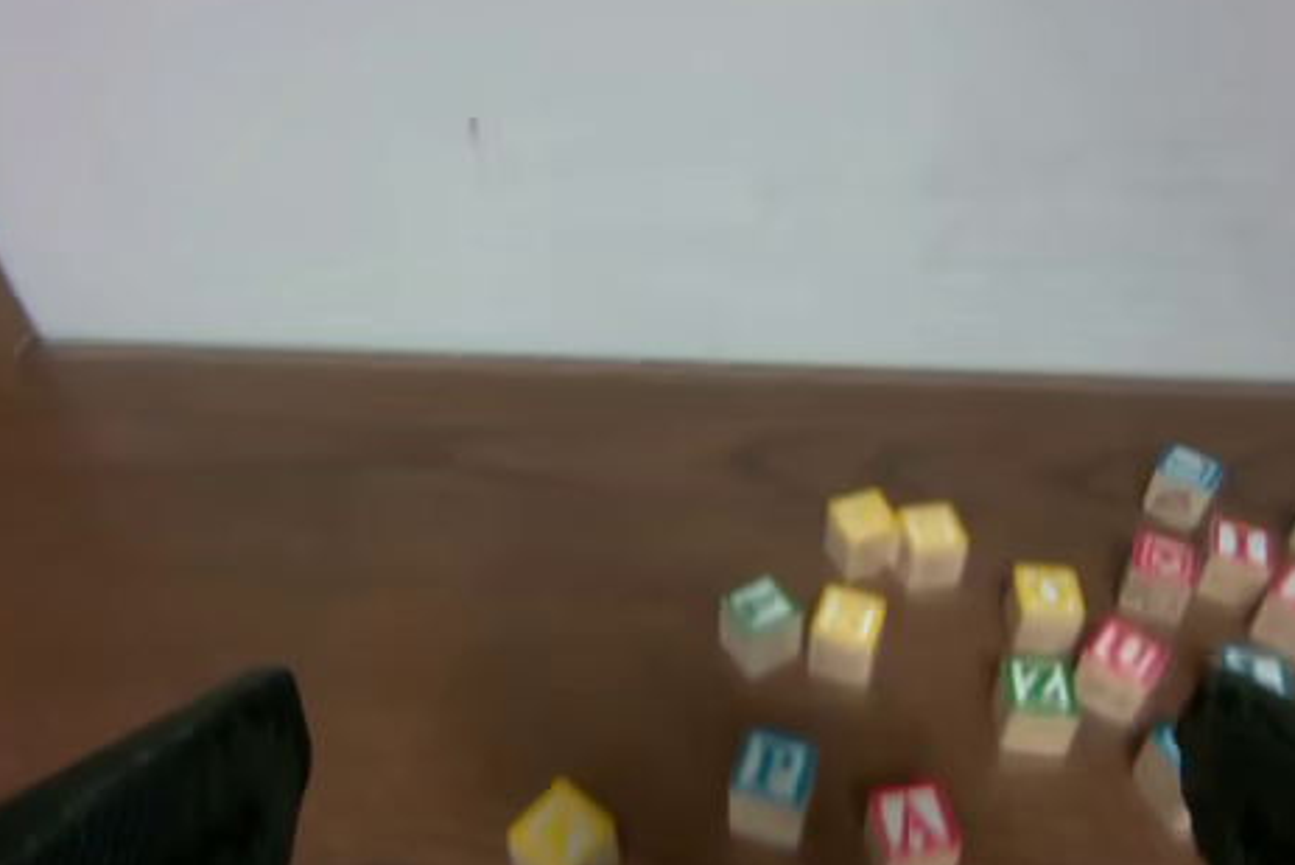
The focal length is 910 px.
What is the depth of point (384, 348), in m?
0.65
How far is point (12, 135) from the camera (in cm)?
56.7
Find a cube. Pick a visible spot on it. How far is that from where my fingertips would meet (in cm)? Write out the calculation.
Where the fingertips would meet: at (728, 720), depth ≈ 9.5 cm
Cube: at (913, 830), depth ≈ 34.9 cm
Ahead = object depth - fingertip depth = 34.9 - 9.5 = 25.4 cm
Right of the fingertips ≈ 6.9 cm
Down from the fingertips ≈ 13.2 cm
Distance = √(ahead² + right² + down²) = √(25.4² + 6.9² + 13.2²) = 29.4 cm
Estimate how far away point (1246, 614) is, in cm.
46.7
